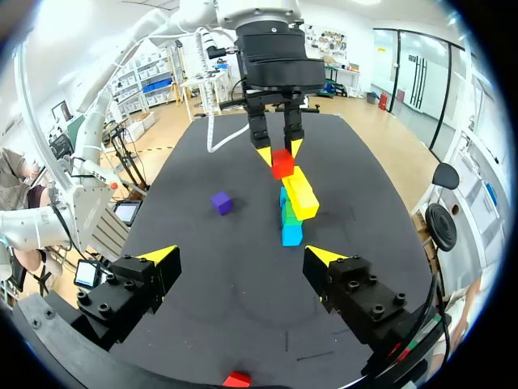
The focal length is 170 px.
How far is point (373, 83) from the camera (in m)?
3.168
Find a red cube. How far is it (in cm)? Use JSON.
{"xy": [283, 162], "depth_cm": 24.2}
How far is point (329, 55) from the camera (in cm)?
291.3
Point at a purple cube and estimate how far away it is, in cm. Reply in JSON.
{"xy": [222, 202], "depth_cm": 32.9}
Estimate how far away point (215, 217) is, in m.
0.340
